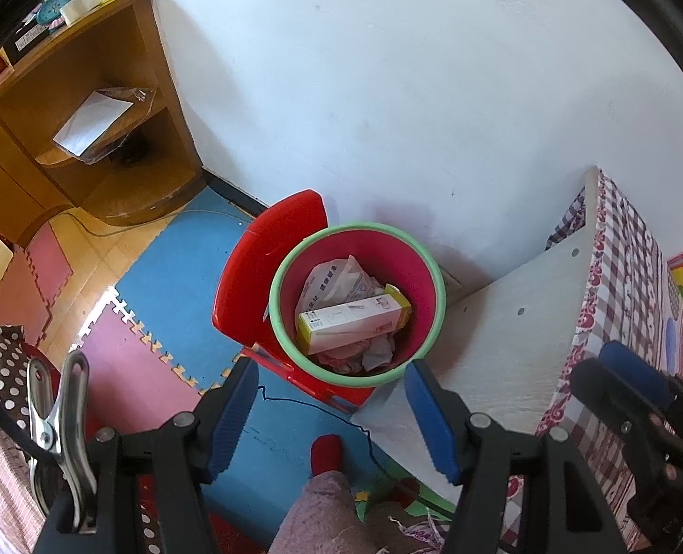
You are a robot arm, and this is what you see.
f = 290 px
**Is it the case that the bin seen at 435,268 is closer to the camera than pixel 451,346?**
Yes.

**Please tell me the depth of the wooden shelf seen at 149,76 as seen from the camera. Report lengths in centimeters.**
47.1 centimeters.

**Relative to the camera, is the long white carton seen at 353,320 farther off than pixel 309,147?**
No.

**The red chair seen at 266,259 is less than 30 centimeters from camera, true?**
No.

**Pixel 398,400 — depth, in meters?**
0.526 meters.

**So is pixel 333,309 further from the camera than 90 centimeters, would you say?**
No.

